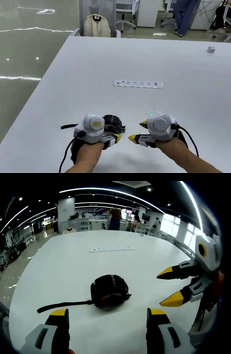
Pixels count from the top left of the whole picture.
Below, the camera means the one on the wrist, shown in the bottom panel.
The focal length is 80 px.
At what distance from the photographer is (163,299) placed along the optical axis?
0.709 feet

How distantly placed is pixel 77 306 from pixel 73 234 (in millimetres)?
765

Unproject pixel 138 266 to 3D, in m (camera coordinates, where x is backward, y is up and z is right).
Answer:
(-0.346, 0.028, 0.135)

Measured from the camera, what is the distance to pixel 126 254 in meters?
0.418

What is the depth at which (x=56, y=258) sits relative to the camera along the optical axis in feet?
1.107

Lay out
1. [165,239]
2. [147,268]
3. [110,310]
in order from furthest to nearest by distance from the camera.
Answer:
[165,239] > [147,268] > [110,310]

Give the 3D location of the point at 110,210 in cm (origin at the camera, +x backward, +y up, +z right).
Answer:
(-212.8, 226.9, 1.9)

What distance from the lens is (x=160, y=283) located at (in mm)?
275

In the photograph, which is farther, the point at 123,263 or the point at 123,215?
the point at 123,215

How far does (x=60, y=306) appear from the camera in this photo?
16.7 centimetres

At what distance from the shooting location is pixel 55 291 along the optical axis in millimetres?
200

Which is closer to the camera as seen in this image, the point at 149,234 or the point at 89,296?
the point at 89,296

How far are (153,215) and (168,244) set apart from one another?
5651 mm

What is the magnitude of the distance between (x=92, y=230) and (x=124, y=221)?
4.893ft

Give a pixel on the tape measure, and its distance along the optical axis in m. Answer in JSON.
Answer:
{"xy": [109, 290], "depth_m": 0.145}

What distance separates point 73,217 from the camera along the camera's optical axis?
2457 millimetres

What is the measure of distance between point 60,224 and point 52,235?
11.224 feet

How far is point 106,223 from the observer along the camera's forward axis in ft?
8.778
